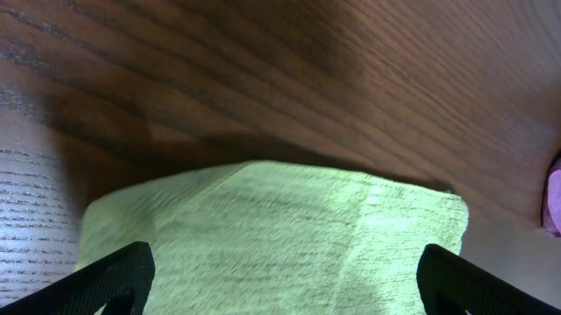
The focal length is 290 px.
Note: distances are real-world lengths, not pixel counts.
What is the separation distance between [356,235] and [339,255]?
0.70 inches

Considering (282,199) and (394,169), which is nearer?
(282,199)

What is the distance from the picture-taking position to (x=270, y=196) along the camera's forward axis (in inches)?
5.97

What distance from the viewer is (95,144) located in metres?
0.111

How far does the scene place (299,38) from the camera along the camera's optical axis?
14.7 cm

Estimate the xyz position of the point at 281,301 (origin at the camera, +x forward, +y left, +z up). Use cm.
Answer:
(16.9, 0.0, -8.5)

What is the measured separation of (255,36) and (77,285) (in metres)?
0.117

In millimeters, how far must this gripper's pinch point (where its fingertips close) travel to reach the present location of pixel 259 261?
64

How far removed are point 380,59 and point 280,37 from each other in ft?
0.243

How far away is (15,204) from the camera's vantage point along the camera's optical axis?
4.04 inches

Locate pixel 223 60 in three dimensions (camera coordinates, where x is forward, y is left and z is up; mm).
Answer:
(130, 27, 45)

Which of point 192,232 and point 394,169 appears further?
point 394,169

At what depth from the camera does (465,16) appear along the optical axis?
215mm

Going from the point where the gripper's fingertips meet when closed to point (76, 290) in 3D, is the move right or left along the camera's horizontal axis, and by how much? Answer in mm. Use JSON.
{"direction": "left", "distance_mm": 46}

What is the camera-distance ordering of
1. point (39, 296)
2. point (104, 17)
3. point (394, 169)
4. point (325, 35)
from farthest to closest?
1. point (394, 169)
2. point (325, 35)
3. point (104, 17)
4. point (39, 296)

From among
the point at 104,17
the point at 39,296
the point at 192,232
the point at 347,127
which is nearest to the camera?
the point at 39,296

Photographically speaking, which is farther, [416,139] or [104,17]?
[416,139]

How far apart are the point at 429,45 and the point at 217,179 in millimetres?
176

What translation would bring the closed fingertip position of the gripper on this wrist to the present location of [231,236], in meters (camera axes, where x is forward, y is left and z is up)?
(0.048, 0.025, -0.006)

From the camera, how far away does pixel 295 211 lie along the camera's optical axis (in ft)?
0.531

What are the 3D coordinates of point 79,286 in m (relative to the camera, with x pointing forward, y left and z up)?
(0.066, 0.048, -0.030)

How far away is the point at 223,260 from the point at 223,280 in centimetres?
1.1

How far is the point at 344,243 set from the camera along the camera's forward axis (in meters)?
0.187

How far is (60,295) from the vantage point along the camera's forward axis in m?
0.062

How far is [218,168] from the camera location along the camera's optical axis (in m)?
0.140

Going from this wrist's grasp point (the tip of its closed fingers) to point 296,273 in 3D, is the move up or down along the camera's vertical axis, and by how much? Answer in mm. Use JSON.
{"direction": "down", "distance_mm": 35}
